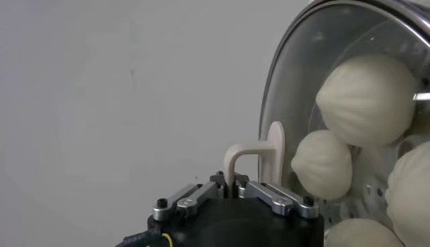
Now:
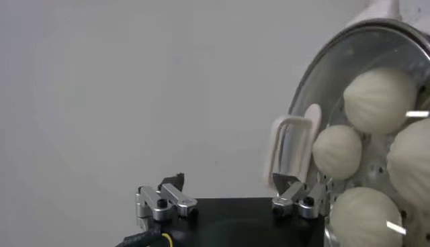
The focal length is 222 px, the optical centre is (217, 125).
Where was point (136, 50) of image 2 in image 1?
[82, 63]
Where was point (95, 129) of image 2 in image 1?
[52, 160]
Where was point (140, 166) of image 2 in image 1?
[110, 193]
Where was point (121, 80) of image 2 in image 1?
[70, 100]
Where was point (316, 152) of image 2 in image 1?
[297, 169]
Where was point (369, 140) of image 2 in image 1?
[360, 149]
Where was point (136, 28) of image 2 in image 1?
[76, 37]
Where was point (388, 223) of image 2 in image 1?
out of view
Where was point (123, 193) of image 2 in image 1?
[97, 226]
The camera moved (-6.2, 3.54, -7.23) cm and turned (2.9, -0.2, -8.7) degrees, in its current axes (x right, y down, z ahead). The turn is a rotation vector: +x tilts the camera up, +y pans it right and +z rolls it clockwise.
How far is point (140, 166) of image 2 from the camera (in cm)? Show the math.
In image 1: (110, 193)
Lens distortion: small
Corrected for the turn = (110, 193) rotated by (-2.9, 0.2, 8.7) degrees = (99, 188)
Parallax in x = 99 − 140 = -41 px
Pixels from centre = 99 − 217 = -118 px
Depth = (focal length × move right − pixels from centre × move ahead) ÷ parallax = (222 × (-6.2) − (-118) × (-7.23)) ÷ (-41) = (-1376.4 − 853.14) ÷ (-41) = -2229.54 ÷ (-41) = 54.4 cm
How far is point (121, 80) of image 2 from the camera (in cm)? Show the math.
In image 1: (70, 100)
Lens distortion: small
Corrected for the turn = (70, 100) rotated by (-2.9, 0.2, 8.7) degrees = (77, 90)
Parallax in x = 77 − 121 = -44 px
Pixels from centre = 77 − 217 = -140 px
Depth = (focal length × move right − pixels from centre × move ahead) ÷ parallax = (222 × (-6.2) − (-140) × (-7.23)) ÷ (-44) = (-1376.4 − 1012.2) ÷ (-44) = -2388.6 ÷ (-44) = 54.3 cm
